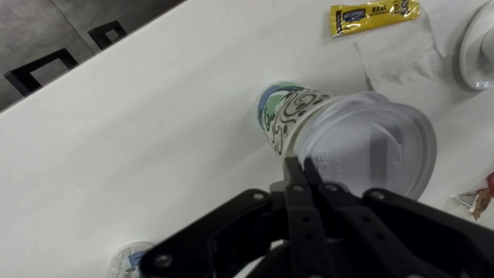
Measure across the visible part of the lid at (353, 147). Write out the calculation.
True size: about 8.9 cm
Edges: (297, 145), (436, 152)
Size in the image = sqrt((436 - 297)^2 + (152 - 145)^2) = 139 px
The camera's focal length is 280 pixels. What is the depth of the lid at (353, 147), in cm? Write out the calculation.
Distance from the camera = focal length * true size / size in the image = 280 * 8.9 / 139 = 17.9 cm
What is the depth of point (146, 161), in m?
0.299
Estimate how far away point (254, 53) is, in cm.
28.3
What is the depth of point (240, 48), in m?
0.276
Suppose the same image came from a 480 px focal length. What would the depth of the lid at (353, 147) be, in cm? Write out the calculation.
Distance from the camera = focal length * true size / size in the image = 480 * 8.9 / 139 = 30.7 cm
